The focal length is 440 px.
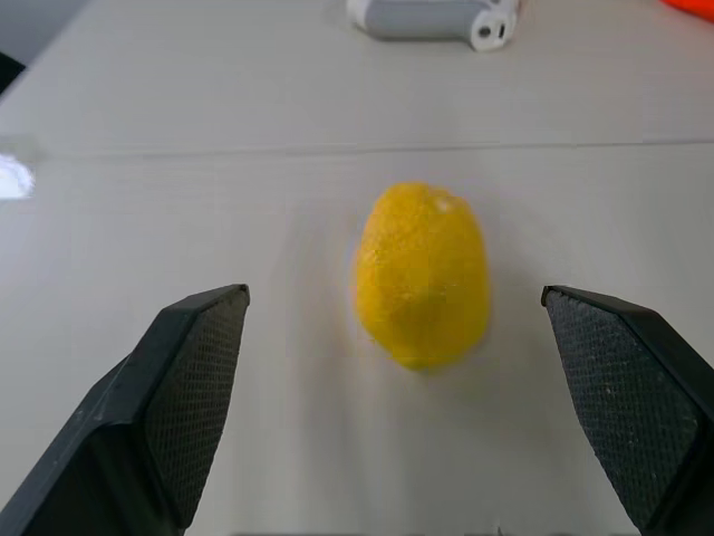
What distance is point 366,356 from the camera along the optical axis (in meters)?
0.165

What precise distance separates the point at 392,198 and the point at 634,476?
115mm

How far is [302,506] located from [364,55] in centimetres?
29.0

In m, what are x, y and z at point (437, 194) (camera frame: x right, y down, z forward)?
(0.029, -0.027, 0.158)

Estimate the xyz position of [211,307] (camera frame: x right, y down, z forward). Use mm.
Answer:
(-27, 7, 80)

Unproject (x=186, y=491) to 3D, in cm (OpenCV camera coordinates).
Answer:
(-2.7, 3.5, 6.9)

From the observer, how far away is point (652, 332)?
70 mm

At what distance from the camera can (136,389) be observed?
0.061m

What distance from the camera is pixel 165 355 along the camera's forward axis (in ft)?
0.215

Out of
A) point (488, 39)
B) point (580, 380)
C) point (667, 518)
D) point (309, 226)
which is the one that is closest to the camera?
point (667, 518)

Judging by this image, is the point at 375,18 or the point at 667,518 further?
the point at 375,18

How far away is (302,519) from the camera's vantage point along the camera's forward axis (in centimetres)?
12.9

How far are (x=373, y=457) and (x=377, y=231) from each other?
7.5cm

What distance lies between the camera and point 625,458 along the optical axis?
7.2cm

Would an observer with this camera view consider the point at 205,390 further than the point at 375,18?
No

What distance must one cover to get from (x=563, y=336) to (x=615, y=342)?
0.069 feet

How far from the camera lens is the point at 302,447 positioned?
0.470ft

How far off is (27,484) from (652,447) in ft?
0.280

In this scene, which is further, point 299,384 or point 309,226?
point 309,226

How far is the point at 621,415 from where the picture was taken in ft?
0.239

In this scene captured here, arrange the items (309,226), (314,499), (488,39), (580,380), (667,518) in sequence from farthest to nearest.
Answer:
(488,39), (309,226), (314,499), (580,380), (667,518)

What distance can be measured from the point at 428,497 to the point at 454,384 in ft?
0.125

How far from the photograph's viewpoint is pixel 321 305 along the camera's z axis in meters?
0.180
